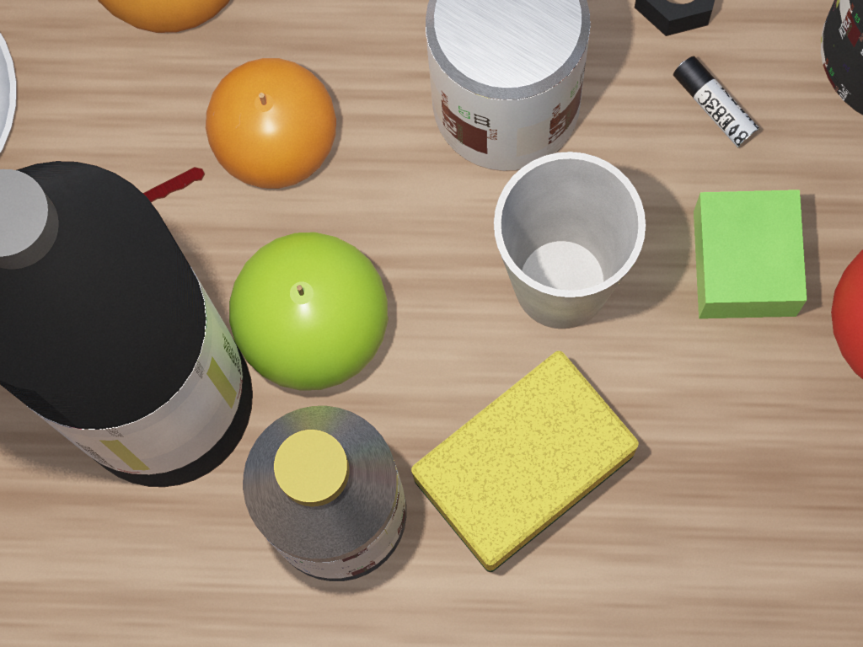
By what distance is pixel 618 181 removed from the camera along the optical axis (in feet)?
2.76

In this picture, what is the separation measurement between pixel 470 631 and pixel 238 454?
141 mm

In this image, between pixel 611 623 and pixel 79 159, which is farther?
pixel 79 159

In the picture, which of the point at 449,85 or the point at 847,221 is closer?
the point at 449,85

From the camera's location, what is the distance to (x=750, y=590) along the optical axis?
0.90 m

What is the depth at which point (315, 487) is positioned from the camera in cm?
77.5

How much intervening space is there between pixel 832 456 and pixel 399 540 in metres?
0.21

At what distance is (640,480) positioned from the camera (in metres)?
0.91

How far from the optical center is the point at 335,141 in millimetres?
955

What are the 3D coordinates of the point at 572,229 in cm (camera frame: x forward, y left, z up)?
(91.9, -6.8, 4.5)

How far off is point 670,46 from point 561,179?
0.14 meters

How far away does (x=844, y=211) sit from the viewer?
93.8cm

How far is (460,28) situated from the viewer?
84.9 cm

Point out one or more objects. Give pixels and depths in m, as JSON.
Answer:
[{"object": "cup", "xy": [568, 236], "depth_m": 0.928}, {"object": "battery", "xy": [715, 102], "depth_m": 0.939}]

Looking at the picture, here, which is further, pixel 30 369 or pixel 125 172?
pixel 125 172

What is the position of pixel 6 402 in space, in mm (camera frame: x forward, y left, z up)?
(929, 208, -38)

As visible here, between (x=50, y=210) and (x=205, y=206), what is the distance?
322mm

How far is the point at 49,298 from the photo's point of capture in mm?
655
